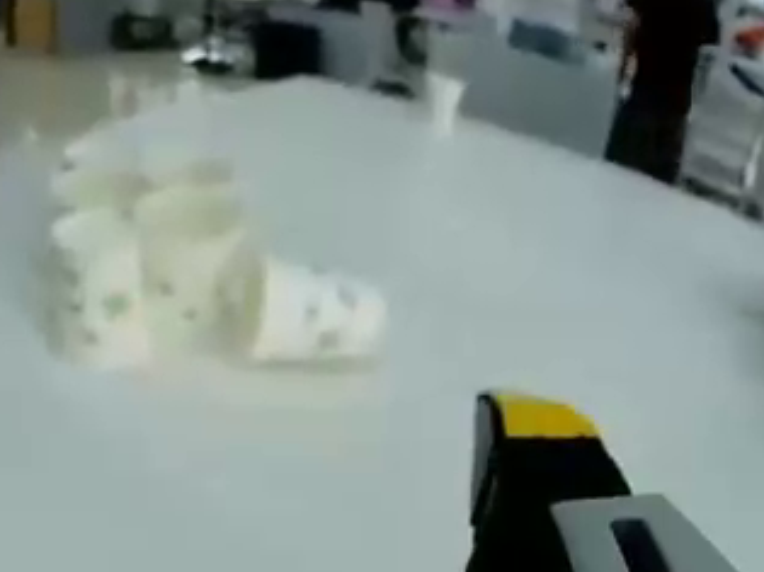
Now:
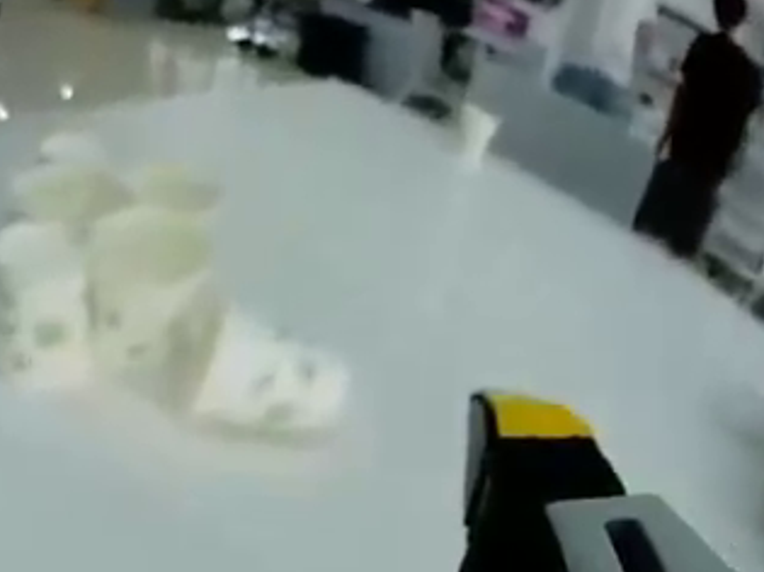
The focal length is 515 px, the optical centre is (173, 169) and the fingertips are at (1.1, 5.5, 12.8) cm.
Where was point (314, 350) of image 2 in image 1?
[351, 280]
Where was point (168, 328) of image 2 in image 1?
[214, 291]
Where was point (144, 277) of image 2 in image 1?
[193, 237]
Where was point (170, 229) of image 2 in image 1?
[201, 199]
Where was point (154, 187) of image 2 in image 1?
[173, 172]
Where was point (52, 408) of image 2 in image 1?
[121, 377]
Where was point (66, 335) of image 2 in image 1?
[129, 305]
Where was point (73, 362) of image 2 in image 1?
[136, 331]
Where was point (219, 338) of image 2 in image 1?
[265, 285]
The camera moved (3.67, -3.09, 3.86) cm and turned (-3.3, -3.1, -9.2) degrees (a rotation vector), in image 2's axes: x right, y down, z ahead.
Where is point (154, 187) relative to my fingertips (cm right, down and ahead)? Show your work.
In image 1: (173, 172)
Lens distortion: small
Without the rotation = (173, 172) rotated by (3.3, 3.1, 9.2) degrees = (203, 145)
Parallax in x = 203 - 154 = 49 px
Pixels from centre = 203 - 173 = 30 px
Depth = (focal length × move right - pixels from centre × move ahead) / parallax = (515 × 3.67 - 30 × 3.86) / 49 = (1890.05 - 115.8) / 49 = 1774.25 / 49 = 36.2 cm
Right of the camera = (x - centre x) × depth / focal length = (154 - 173) × 36.2 / 515 = -1.3 cm
Down from the camera = (y - centre y) × depth / focal length = (187 - 169) × 36.2 / 515 = 1.3 cm
Offset = (right, down, depth) - fingertips = (-1.3, 1.3, 36.2) - (1.1, 5.5, 12.8) = (-2.4, -4.2, 23.4) cm
Would closing now pinch that exact spot? no
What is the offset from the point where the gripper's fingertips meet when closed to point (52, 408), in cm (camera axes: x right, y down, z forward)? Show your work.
In image 1: (121, 377)
Lens distortion: too large to triangulate
Estimated depth ≈ 26.9 cm
Right of the camera ≈ -7.0 cm
Down from the camera ≈ 13.8 cm
Offset = (right, down, depth) - fingertips = (-7.0, 13.8, 26.9) - (1.1, 5.5, 12.8) = (-8.1, 8.3, 14.1) cm
Would closing now pinch that exact spot? no
